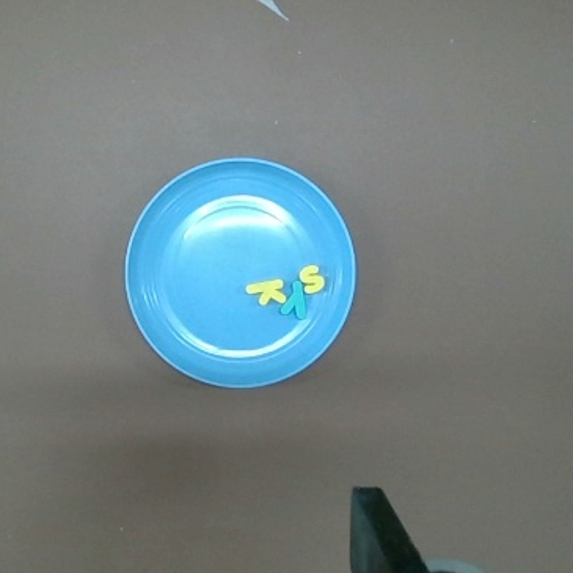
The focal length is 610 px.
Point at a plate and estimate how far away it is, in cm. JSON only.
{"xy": [200, 281], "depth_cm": 54.1}
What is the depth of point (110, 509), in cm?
55.4
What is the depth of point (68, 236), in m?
0.545
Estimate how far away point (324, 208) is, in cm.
52.2
